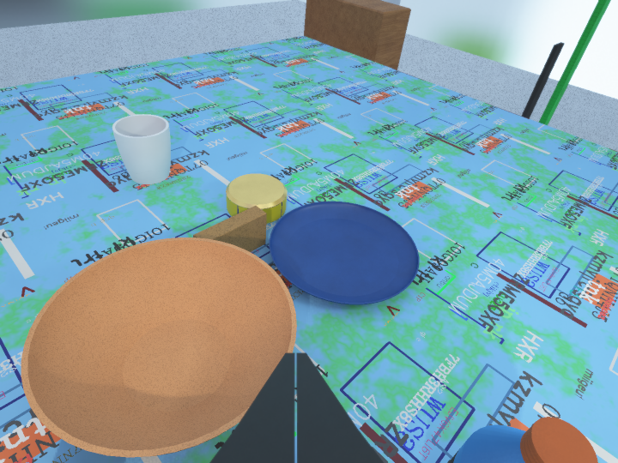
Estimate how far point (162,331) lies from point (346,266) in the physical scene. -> 225mm
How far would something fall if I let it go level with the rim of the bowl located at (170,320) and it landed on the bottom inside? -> 61mm
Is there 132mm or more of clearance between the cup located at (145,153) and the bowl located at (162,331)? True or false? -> true
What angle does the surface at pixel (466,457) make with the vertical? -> 31°
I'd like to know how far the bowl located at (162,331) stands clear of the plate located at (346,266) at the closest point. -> 53mm
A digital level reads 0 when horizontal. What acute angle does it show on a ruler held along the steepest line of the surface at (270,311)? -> 50°
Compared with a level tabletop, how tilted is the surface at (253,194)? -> 0°
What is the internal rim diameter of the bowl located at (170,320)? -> 209mm
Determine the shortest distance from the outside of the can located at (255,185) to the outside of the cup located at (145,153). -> 107mm
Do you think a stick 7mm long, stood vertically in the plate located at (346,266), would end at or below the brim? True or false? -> true
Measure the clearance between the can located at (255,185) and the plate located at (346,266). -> 10mm
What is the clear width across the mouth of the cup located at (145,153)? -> 68mm
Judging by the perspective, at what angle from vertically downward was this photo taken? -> 50°
